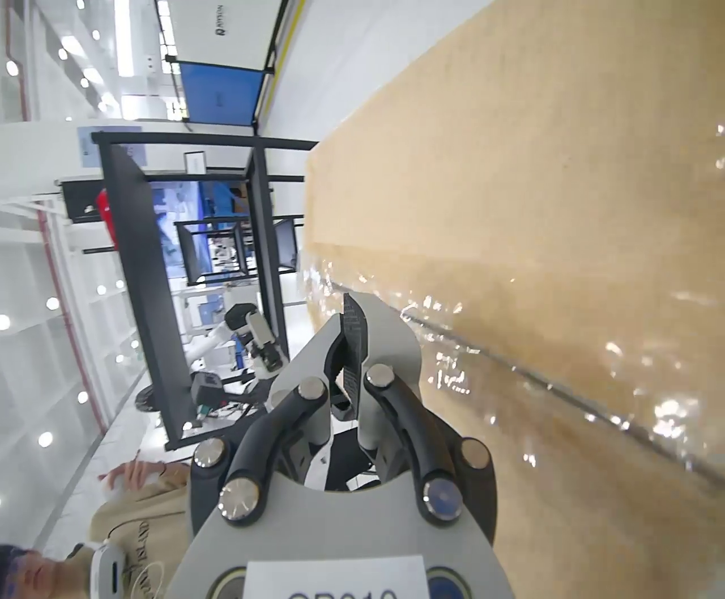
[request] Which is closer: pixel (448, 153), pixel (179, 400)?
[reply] I'd say pixel (448, 153).
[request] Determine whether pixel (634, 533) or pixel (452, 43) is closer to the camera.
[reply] Pixel (634, 533) is in front.
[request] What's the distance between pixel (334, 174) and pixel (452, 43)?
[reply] Just about 12.8 centimetres.
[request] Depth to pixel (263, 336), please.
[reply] Close to 40.9 centimetres.
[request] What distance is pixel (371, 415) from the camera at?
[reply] It's roughly 8.6 centimetres from the lens.
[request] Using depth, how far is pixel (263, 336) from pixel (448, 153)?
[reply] Close to 36.4 centimetres.
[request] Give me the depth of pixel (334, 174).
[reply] About 21.3 centimetres.
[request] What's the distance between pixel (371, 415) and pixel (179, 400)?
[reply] Roughly 96.7 centimetres in a straight line.
